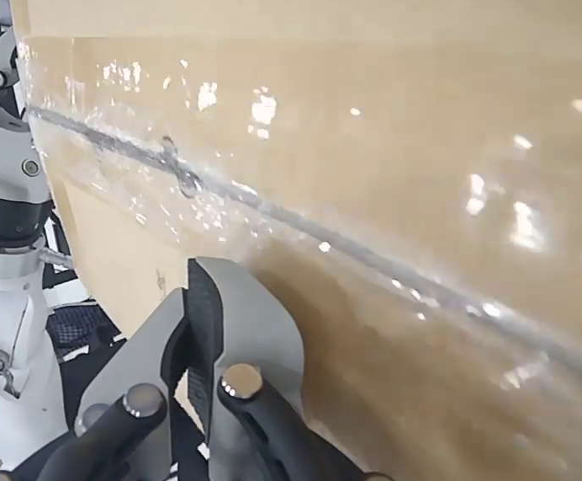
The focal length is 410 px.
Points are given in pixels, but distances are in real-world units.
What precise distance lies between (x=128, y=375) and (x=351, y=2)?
0.095 m

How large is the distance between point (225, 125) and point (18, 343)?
286 millimetres

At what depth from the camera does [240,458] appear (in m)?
0.084

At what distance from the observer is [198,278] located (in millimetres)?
108

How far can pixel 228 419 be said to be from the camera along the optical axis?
82 millimetres

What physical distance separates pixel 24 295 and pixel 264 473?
0.296m

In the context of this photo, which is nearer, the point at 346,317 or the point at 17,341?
the point at 346,317

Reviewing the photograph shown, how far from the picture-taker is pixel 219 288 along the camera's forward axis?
3.99 inches

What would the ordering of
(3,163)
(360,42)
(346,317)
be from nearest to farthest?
1. (360,42)
2. (346,317)
3. (3,163)

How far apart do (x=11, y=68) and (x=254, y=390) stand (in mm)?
271

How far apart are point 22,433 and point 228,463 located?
0.322m

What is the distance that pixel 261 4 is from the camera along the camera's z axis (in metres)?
0.105

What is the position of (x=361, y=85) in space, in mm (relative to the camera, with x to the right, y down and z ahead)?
(15, -34, 94)

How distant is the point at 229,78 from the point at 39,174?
0.682 ft

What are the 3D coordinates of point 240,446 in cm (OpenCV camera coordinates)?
(-1.1, 4.3, 8.2)

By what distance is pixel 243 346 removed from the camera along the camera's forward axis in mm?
93

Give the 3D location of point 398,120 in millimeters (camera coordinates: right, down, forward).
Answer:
(22, -25, 91)

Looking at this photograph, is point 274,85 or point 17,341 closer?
point 274,85

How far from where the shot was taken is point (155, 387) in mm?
79

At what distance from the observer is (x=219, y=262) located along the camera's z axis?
11.2 cm

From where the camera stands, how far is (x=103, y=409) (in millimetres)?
76

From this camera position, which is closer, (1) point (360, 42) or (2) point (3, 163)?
(1) point (360, 42)

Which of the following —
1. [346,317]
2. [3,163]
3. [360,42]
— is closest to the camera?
[360,42]
